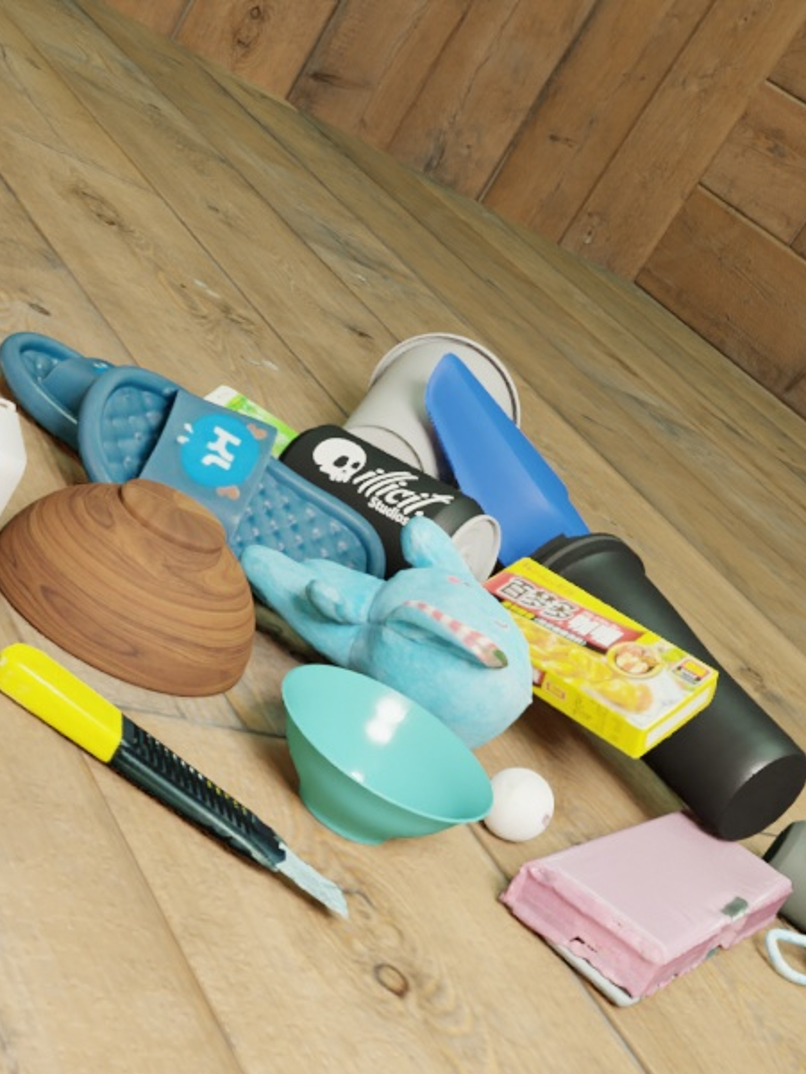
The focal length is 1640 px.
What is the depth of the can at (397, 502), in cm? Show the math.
Opposite edges: (280, 454), (497, 567)
Real size ≈ 16.2 cm
Size in the image = √((497 − 280)² + (567 − 454)²) = 245 px
Depth = focal length × real size / size in the image = 1640 × 16.2 / 245 = 108.4 cm
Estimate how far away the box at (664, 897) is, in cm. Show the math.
Opposite edges: (502, 901), (790, 883)
Real size ≈ 16.1 cm
Size in the image = √((790 − 502)² + (901 − 883)²) = 289 px
Depth = focal length × real size / size in the image = 1640 × 16.1 / 289 = 91.4 cm
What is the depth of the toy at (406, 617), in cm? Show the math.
Opposite edges: (255, 543), (471, 746)
Real size ≈ 16.8 cm
Size in the image = √((471 − 255)² + (746 − 543)²) = 296 px
Depth = focal length × real size / size in the image = 1640 × 16.8 / 296 = 93.1 cm
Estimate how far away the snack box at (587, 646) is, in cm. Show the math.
Opposite edges: (485, 585), (698, 714)
Real size ≈ 14.9 cm
Size in the image = √((698 − 485)² + (714 − 585)²) = 249 px
Depth = focal length × real size / size in the image = 1640 × 14.9 / 249 = 98.1 cm
